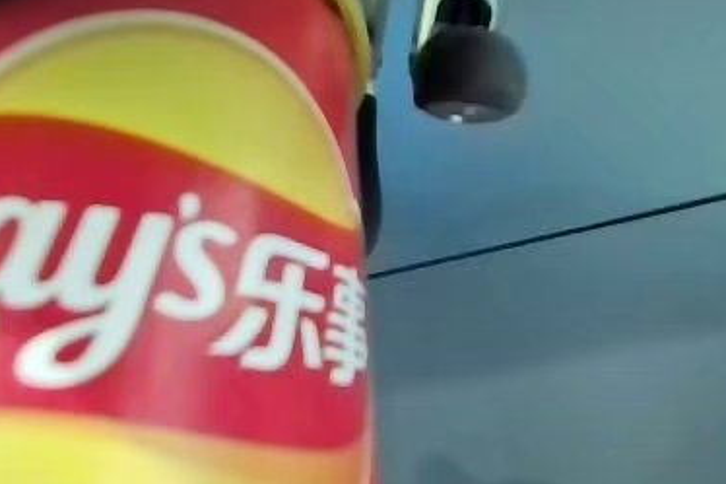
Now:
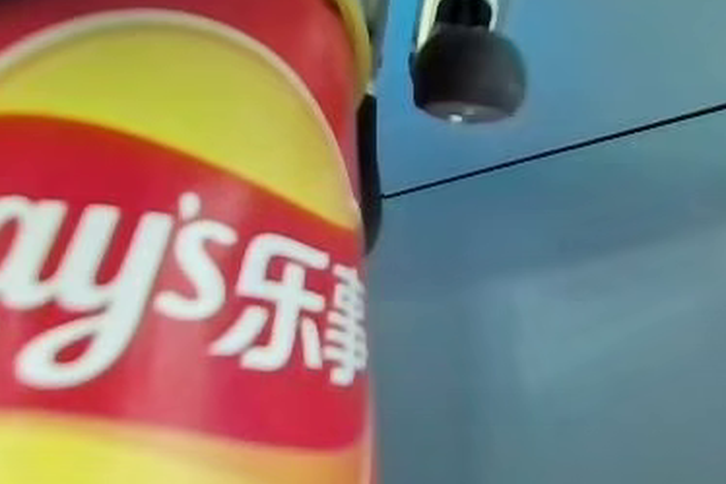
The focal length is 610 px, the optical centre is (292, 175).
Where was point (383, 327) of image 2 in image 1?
hidden
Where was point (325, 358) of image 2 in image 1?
on the gripper
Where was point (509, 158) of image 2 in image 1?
[451, 255]
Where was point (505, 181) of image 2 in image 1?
[447, 280]
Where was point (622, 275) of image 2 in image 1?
[568, 389]
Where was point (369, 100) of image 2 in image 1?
on the gripper
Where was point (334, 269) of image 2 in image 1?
on the gripper
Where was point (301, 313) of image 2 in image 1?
on the gripper
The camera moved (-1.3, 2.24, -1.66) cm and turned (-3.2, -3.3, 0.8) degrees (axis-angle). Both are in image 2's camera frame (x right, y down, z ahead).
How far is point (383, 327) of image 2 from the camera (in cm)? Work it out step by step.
In image 1: hidden, so can't triangulate
Depth by eye ≈ 24.9 cm
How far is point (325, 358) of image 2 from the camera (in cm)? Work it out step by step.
In image 1: it moves with the camera, so can't triangulate
Depth by eye ≈ 5.9 cm
